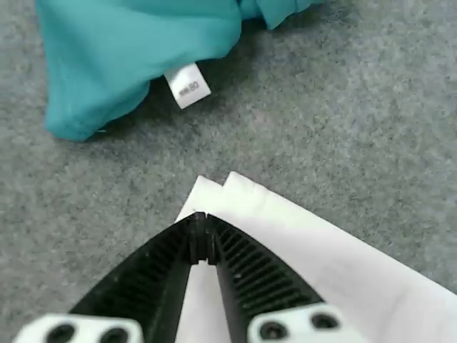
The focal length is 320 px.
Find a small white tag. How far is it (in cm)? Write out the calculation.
Location: (188, 85)
Opposite edges: (178, 68), (196, 100)
Span in pixels = sqrt((196 - 178)**2 + (100 - 68)**2) = 37 px
Real span ~ 1.4 cm
Distance from the camera = focal length * real span / span in pixels = 320 * 1.4 / 37 = 12.1 cm
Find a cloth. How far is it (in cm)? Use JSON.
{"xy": [107, 46], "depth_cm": 11.8}
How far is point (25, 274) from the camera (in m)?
0.140
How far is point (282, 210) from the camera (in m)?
0.156
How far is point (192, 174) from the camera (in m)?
0.154
